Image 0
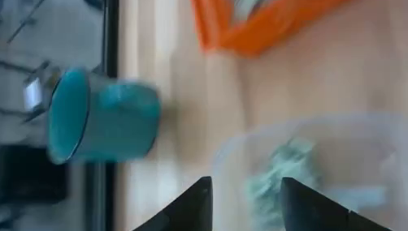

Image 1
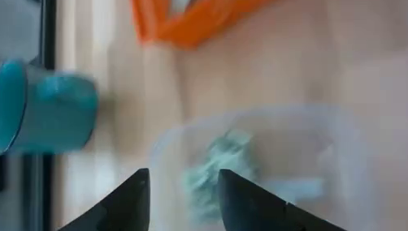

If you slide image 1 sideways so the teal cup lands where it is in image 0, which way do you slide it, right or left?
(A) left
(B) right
(B) right
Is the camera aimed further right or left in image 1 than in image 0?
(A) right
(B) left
(A) right
